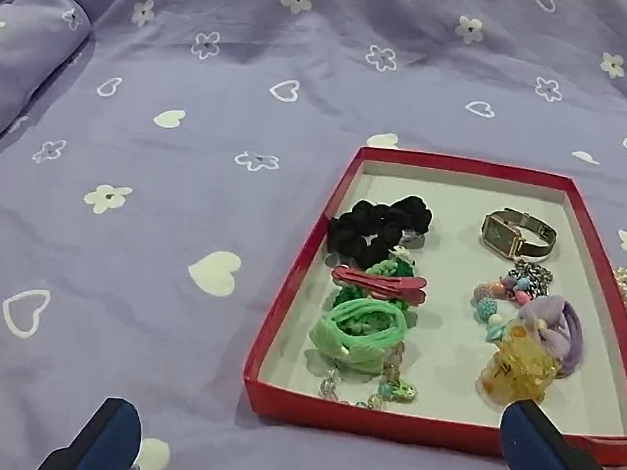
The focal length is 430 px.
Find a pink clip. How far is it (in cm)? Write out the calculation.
Pixel: (384, 288)
Endpoints: (333, 278), (423, 292)
Size in pixels = √((423 - 333)² + (292 - 278)²) = 91 px
Real size ≈ 5.6 cm
Depth = focal length × real size / size in pixels = 430 × 5.6 / 91 = 26.5 cm
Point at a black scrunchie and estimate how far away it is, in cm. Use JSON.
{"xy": [381, 222], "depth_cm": 31.9}
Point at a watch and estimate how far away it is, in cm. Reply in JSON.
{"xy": [501, 232], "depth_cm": 31.1}
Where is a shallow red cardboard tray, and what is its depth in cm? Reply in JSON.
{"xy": [275, 402], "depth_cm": 20.1}
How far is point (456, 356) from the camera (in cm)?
24.2
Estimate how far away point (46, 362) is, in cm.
21.8
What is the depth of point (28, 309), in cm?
24.3
